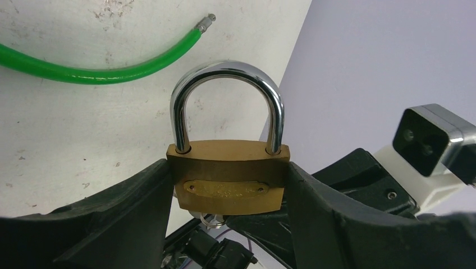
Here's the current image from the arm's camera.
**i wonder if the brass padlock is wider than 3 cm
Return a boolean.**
true

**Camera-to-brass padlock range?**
12.7 cm

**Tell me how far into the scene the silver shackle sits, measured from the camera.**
10.9 cm

